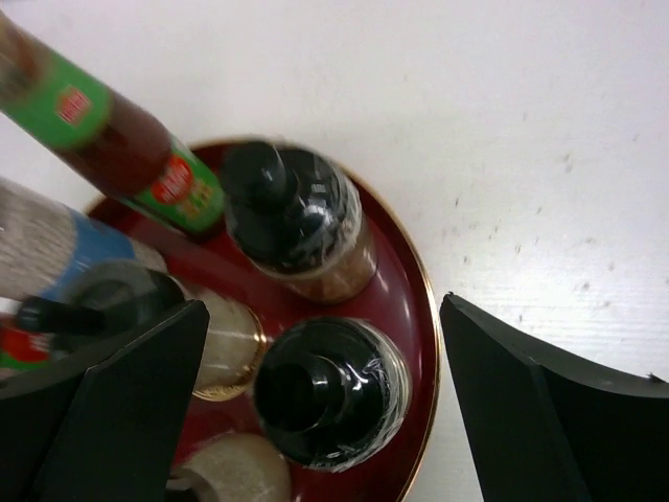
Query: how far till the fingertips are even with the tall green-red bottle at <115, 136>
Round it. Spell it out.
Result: nine centimetres
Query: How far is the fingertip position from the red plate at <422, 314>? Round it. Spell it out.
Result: twelve centimetres
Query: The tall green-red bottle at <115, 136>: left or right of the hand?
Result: left
